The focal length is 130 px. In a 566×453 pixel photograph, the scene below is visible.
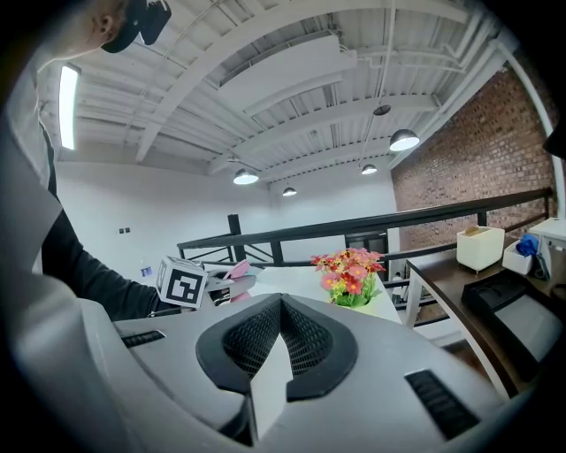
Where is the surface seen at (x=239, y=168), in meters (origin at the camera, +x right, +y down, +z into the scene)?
(-1.414, -1.805, 3.951)

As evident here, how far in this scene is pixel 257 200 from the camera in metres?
4.88

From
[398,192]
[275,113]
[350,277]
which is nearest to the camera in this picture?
[350,277]

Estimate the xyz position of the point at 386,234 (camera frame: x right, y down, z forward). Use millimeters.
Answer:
(4371, 411, 4837)

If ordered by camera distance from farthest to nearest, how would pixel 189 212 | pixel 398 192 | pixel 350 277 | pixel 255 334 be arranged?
pixel 398 192, pixel 189 212, pixel 350 277, pixel 255 334

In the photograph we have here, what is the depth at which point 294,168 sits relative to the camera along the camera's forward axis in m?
4.18

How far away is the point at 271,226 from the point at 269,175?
2039 mm

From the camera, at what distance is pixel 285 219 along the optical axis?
18.863 ft

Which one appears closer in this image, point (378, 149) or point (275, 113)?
point (275, 113)

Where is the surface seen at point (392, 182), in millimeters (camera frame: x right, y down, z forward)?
(4248, -1666, 4260)

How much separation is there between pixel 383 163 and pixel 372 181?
36.29 inches

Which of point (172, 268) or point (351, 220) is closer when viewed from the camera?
point (172, 268)

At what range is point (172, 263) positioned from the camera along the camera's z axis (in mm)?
162

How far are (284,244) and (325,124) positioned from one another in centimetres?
427.2

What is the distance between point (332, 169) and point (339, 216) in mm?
1894

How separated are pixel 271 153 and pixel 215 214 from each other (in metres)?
2.30

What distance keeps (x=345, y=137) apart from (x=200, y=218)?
4357mm

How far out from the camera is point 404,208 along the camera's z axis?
12.357ft

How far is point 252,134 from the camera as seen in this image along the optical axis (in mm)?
2566

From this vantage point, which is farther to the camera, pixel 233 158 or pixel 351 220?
pixel 233 158

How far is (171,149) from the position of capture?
7.067 feet

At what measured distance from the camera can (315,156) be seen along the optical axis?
12.801ft

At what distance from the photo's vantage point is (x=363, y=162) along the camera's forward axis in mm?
4519
